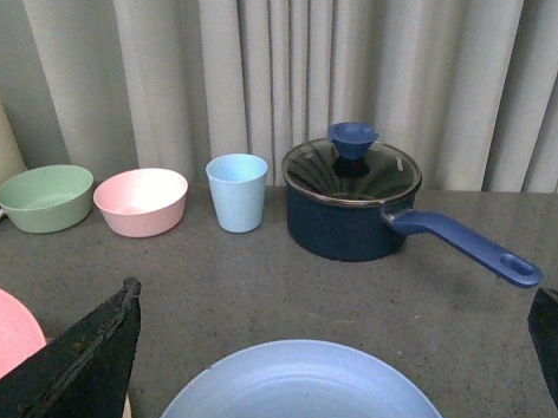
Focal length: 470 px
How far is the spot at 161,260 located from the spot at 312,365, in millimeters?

It comes to 238mm.

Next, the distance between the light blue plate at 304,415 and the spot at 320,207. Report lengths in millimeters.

Roughly 222mm in a straight line.

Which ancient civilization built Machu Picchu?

The Inca.

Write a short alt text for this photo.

Pastel dishes and a dark blue lidded saucepan sit on a grey countertop in front of pale curtains.

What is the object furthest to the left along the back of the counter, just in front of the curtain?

It is a light green bowl.

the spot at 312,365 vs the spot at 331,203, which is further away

My answer is the spot at 331,203.

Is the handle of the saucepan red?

No, it's blue.

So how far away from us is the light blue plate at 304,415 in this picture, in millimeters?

385mm.

